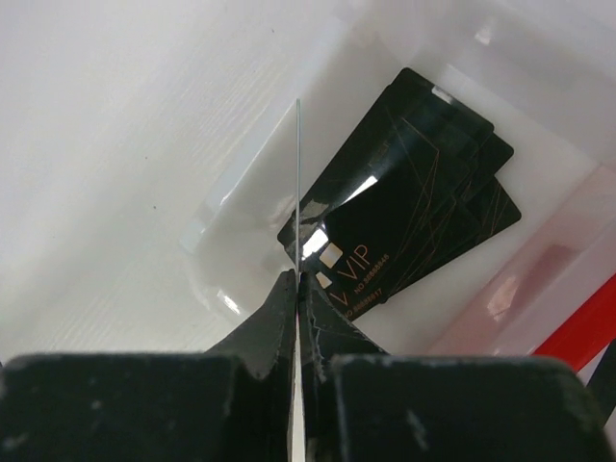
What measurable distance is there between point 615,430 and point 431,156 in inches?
5.61

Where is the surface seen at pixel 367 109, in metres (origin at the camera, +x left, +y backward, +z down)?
(-0.030, -0.210, -0.061)

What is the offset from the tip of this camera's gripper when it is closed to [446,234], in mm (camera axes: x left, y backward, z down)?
(-69, -48, -16)

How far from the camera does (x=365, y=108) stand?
21.1 cm

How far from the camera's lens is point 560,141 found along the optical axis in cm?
18.5

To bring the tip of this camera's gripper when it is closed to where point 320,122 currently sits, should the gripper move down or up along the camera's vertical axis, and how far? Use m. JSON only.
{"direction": "up", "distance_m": 0.070}

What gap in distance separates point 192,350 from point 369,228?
135mm

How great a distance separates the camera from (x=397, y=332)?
8.33 inches

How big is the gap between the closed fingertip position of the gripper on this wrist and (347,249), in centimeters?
6.7

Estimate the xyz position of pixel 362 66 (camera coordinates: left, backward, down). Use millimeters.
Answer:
(-28, -212, -84)

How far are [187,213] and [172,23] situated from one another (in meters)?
0.116

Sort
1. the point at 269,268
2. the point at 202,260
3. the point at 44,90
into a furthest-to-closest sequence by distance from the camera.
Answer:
the point at 44,90, the point at 269,268, the point at 202,260

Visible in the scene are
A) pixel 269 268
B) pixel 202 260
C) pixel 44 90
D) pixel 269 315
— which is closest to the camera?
pixel 269 315

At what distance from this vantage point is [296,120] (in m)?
0.159

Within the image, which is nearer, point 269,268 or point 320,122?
point 320,122

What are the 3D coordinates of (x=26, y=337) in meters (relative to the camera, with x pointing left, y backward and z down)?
(0.208, -0.301, 0.078)

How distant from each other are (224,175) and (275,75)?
0.327 feet

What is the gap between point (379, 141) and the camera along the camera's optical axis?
20.5 centimetres

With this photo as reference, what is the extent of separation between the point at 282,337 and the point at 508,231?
146 millimetres

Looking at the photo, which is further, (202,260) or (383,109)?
(383,109)

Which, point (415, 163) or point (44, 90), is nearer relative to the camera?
point (415, 163)

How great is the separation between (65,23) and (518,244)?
31.1cm

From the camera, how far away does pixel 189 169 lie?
251 millimetres

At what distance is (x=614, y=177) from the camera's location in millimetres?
179

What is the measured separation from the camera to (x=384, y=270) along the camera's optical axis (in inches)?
8.12

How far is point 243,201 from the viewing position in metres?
0.169

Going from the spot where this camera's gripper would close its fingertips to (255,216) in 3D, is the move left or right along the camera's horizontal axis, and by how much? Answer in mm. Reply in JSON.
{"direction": "left", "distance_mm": 21}
